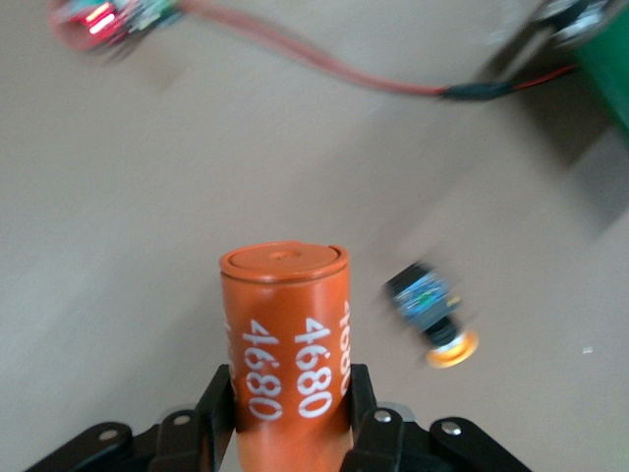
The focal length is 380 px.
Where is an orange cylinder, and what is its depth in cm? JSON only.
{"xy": [285, 289], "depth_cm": 11.0}
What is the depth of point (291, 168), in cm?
27.6
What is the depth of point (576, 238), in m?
0.34
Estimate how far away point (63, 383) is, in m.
0.27
